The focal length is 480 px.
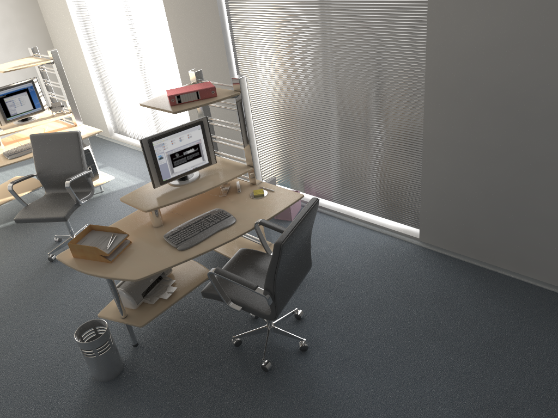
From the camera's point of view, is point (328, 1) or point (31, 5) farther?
point (31, 5)

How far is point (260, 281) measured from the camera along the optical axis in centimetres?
306

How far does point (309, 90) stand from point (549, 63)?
6.21ft

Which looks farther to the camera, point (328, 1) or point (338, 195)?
point (338, 195)

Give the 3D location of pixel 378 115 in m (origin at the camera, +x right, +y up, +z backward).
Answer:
(0.78, 0.74, -3.80)

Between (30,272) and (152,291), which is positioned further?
(30,272)

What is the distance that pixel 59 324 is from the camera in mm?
3727

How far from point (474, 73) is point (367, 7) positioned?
91 cm

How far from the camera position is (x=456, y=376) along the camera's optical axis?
9.50 ft

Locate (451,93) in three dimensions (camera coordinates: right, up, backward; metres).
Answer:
(1.16, 0.78, -3.24)

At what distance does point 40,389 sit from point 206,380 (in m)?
1.13

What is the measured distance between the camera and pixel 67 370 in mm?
3315

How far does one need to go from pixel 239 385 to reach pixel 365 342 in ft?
2.85

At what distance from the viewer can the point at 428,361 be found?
9.89 ft

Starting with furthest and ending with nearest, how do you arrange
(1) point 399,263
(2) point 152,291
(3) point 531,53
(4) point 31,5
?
1. (4) point 31,5
2. (1) point 399,263
3. (2) point 152,291
4. (3) point 531,53

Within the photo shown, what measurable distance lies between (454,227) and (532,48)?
1.43m

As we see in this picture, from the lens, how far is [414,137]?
3672 mm

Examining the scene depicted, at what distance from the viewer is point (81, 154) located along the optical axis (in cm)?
436

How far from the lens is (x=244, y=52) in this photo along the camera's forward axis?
14.6ft

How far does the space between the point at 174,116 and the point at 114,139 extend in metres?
1.62

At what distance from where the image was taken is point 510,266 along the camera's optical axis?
3568mm

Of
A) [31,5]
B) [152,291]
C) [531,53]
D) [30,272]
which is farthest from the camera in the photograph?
[31,5]

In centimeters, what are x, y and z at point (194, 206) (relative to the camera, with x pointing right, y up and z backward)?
(-62, 2, -355)
